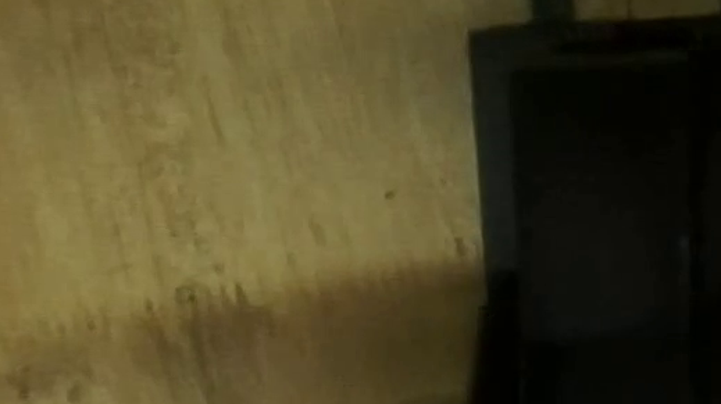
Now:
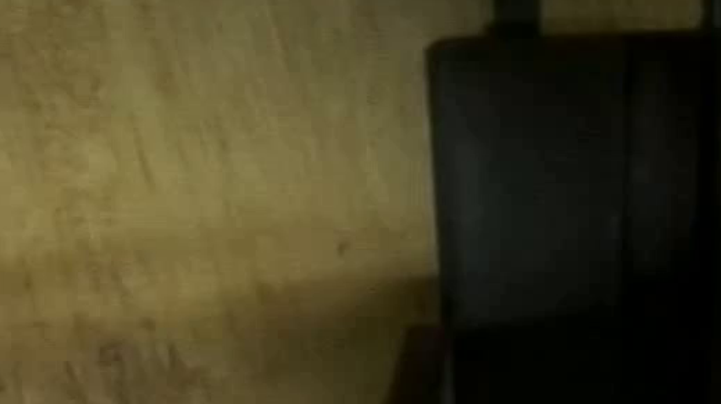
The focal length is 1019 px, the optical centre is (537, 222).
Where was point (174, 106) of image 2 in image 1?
[240, 67]
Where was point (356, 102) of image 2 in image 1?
[399, 60]
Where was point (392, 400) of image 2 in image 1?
on the gripper
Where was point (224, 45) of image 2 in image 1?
[283, 11]
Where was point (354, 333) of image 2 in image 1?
[400, 275]
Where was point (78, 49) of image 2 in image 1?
[158, 18]
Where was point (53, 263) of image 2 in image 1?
[136, 211]
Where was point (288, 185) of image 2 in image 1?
[339, 137]
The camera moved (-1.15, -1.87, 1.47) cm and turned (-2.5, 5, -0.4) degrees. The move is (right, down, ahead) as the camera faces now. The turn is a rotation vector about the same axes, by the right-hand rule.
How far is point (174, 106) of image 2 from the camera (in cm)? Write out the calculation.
Match in image 1: (240, 67)
Lens distortion: small
Without the rotation = (240, 67) rotated by (2.5, -5, 0.4) degrees = (139, 13)
Shift in y = 13 - 106 = -93 px
Pixels from centre = 13 - 222 = -209 px
Depth = (focal length × move down - pixels from centre × move ahead) / shift = (1019 × (-1.87) - (-209) × 1.47) / (-93) = (-1905.53 - (-307.23)) / (-93) = -1598.3 / (-93) = 17.2 cm
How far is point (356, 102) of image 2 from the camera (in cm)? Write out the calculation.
Match in image 1: (399, 60)
Lens distortion: small
Without the rotation = (399, 60) rotated by (2.5, -5, 0.4) degrees = (307, 10)
Shift in y = 10 - 102 = -92 px
Pixels from centre = 10 - 222 = -212 px
Depth = (focal length × move down - pixels from centre × move ahead) / shift = (1019 × (-1.87) - (-212) × 1.47) / (-92) = (-1905.53 - (-311.64)) / (-92) = -1593.89 / (-92) = 17.3 cm
